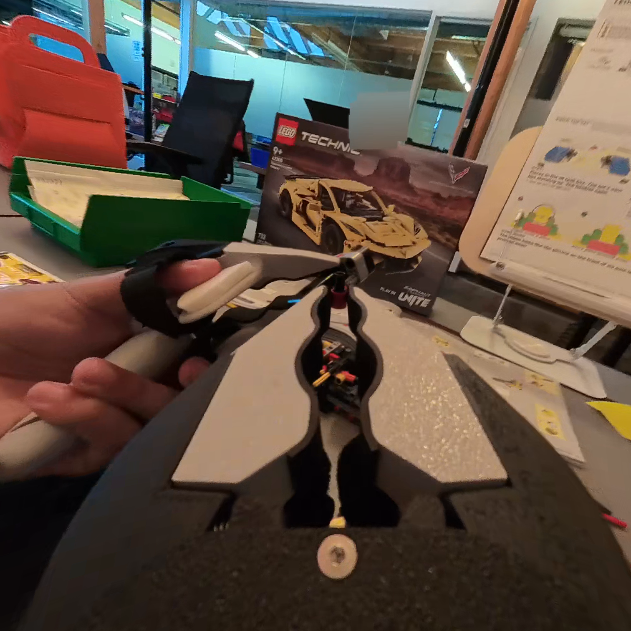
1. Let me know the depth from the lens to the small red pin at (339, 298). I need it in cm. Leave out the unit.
15.2
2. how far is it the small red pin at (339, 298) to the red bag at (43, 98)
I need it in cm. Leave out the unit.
104.0
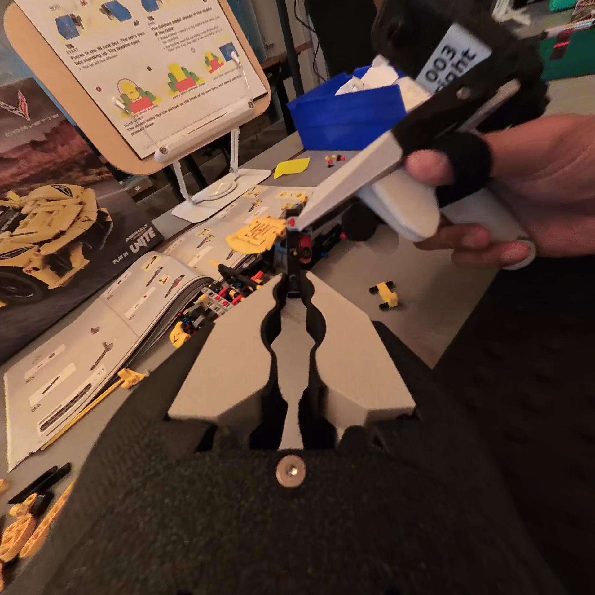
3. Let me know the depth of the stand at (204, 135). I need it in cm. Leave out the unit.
44.0
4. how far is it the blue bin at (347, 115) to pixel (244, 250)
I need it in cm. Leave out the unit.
40.3
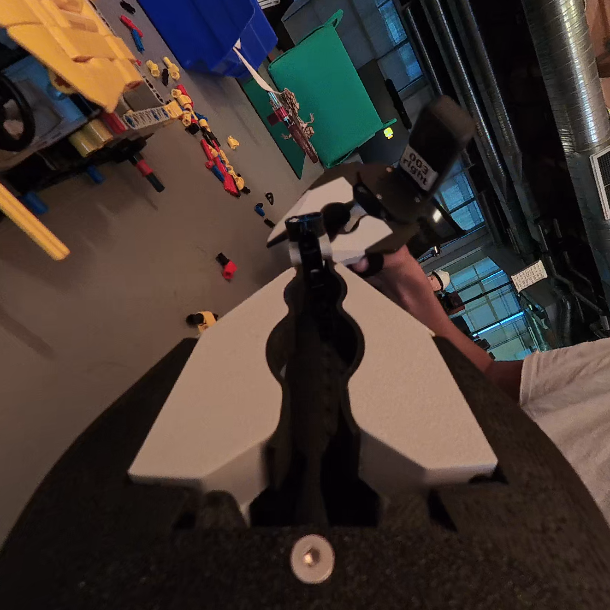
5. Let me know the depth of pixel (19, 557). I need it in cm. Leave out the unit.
5.6
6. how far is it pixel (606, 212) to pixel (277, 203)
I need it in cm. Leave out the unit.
413.5
